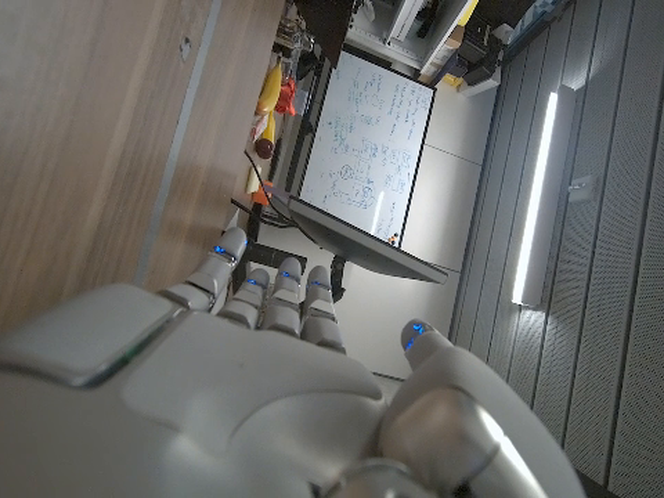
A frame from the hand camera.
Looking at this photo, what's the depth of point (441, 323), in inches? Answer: 96.3 inches
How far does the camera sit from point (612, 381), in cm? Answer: 124.9 centimeters
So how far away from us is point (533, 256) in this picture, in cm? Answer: 168.3 centimeters
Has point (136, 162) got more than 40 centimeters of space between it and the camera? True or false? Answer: false
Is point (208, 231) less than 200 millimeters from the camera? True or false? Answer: false
